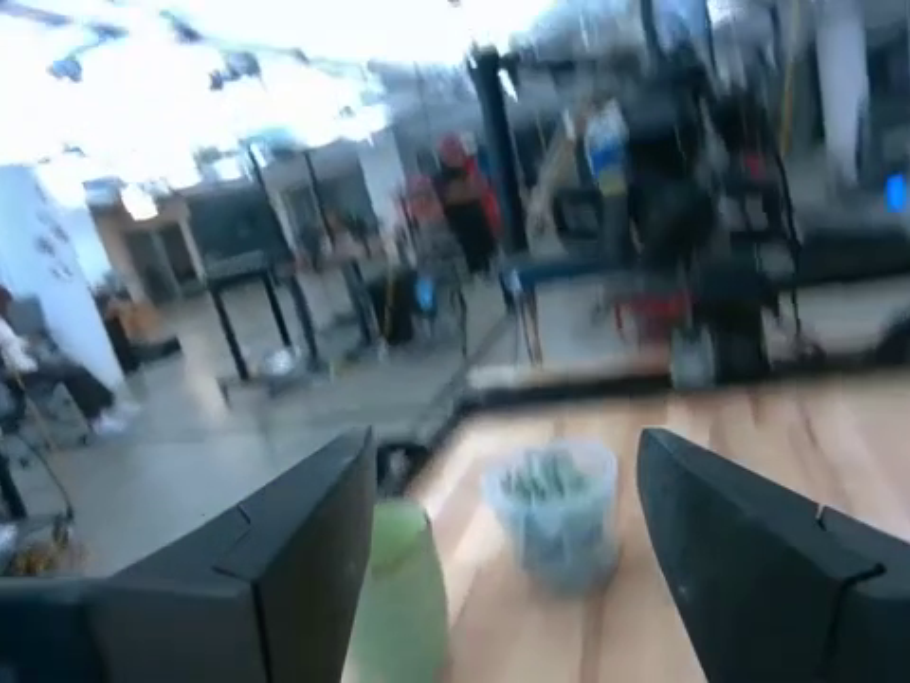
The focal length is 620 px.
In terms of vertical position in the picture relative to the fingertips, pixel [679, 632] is further down.
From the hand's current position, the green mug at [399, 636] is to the left.
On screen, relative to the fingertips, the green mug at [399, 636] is lower.
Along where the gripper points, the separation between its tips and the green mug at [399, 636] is 19.3 cm.
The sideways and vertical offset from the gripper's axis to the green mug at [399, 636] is 4.4 cm left and 23.6 cm down.
